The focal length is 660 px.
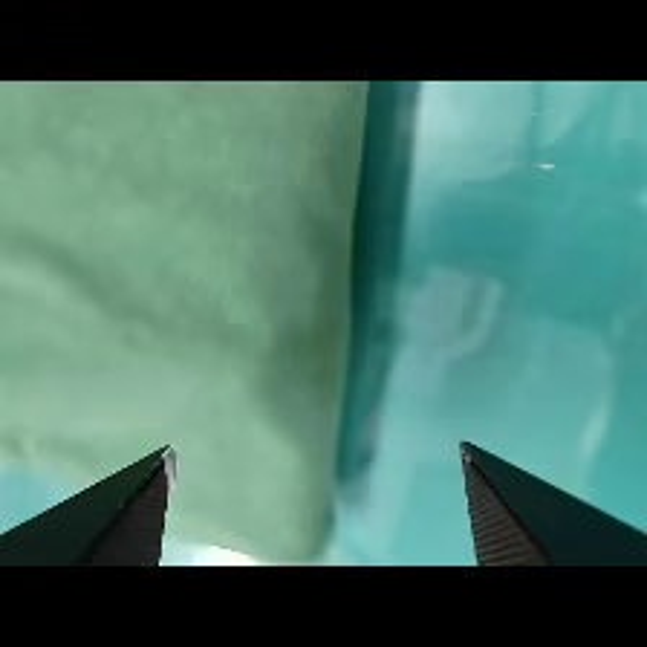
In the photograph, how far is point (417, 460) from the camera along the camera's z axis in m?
0.216

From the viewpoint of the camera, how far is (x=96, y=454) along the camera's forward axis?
0.842 feet

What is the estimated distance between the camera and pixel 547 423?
7.70 inches

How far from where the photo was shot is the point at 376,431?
0.705ft

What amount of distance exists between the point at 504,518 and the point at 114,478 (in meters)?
0.084

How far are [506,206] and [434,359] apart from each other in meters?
0.049

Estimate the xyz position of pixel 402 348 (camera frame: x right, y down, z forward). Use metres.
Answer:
(0.037, -0.003, 0.199)

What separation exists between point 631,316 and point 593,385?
0.075 feet

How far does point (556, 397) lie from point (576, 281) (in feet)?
0.117

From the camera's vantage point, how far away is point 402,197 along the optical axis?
0.587 feet

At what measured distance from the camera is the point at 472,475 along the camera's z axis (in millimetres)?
155

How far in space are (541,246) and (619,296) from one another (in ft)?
0.077

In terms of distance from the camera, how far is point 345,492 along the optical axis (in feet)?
0.757

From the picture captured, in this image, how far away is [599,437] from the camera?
19.2 centimetres

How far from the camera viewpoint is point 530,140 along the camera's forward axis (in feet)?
0.536

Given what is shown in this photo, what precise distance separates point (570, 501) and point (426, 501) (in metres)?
0.097

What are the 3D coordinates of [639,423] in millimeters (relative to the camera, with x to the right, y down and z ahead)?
(100, 18, 186)

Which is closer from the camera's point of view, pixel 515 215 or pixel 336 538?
pixel 515 215

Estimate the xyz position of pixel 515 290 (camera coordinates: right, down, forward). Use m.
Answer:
(0.064, -0.019, 0.181)

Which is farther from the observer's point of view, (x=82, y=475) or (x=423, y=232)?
(x=82, y=475)

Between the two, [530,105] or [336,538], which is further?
[336,538]
